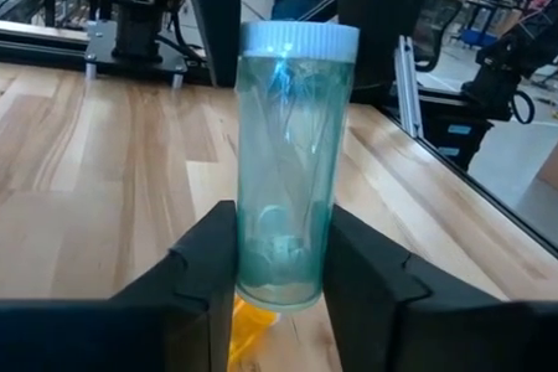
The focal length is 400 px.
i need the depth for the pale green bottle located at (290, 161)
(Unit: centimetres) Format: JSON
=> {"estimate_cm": 8.7}
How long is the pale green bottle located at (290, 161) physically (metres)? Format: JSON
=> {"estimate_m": 0.063}
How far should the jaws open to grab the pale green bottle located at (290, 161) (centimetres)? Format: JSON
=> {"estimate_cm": 2.2}
